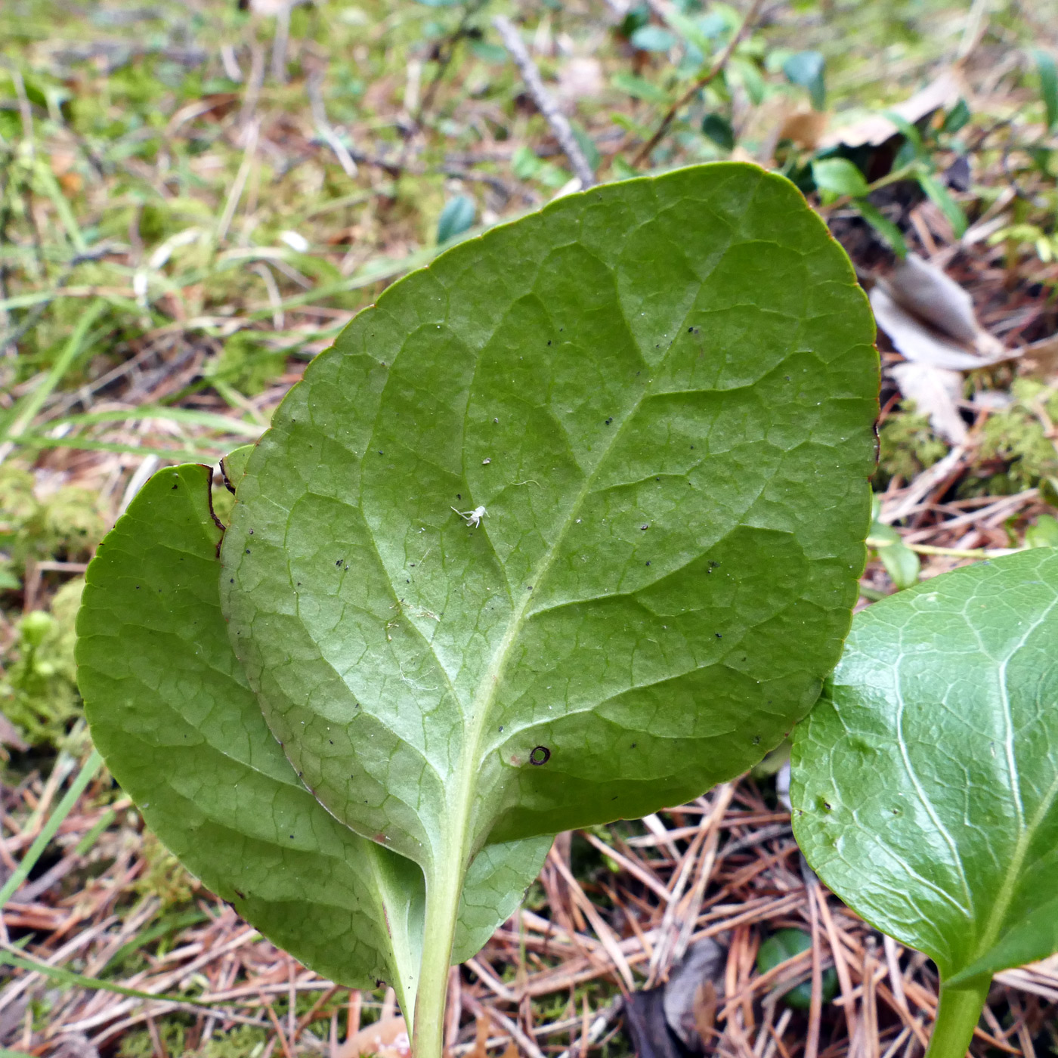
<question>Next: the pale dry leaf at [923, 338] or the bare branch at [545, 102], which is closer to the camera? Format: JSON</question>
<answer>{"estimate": "pale dry leaf"}</answer>
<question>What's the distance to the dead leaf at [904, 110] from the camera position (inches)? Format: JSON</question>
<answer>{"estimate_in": 6.8}</answer>
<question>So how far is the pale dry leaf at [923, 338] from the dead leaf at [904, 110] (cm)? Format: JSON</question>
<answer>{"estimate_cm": 4.1}</answer>
